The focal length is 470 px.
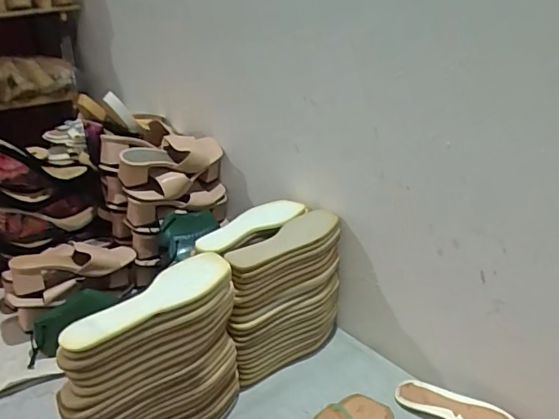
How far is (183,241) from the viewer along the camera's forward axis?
98.0 centimetres

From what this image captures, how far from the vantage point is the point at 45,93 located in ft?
4.592

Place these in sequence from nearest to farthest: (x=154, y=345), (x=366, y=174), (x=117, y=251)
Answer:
1. (x=154, y=345)
2. (x=366, y=174)
3. (x=117, y=251)

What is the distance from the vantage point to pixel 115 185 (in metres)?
1.052

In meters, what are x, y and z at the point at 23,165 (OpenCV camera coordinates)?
(-0.509, -0.087, 0.944)

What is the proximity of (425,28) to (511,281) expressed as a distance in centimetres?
36.5

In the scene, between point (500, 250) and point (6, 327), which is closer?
point (500, 250)

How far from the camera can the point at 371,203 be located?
844 mm

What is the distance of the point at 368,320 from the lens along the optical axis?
895mm

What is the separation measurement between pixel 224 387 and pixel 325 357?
230mm

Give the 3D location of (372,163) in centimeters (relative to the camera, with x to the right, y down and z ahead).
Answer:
(15.9, -7.9, 81.1)

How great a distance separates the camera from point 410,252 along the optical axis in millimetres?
772

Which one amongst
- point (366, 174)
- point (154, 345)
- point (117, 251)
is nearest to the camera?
point (154, 345)

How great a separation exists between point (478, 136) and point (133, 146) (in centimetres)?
68.7

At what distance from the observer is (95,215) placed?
3.719 feet

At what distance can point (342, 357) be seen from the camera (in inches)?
34.42

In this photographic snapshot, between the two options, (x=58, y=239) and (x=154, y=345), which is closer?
(x=154, y=345)

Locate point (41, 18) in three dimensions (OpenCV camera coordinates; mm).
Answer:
(-678, -543, 1350)

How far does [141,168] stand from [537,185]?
0.717 metres

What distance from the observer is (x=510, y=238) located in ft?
2.087

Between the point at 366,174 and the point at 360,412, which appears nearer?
the point at 360,412

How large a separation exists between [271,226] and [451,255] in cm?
31.3

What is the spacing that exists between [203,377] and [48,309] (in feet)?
1.262
